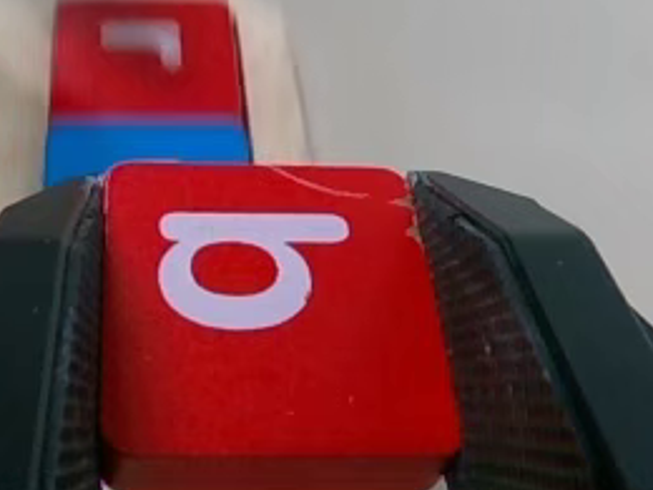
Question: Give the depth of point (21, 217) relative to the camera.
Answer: 0.085m

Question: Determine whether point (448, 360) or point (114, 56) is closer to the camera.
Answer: Point (448, 360)

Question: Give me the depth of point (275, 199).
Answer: 0.098m

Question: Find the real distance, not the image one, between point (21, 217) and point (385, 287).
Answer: 0.034m

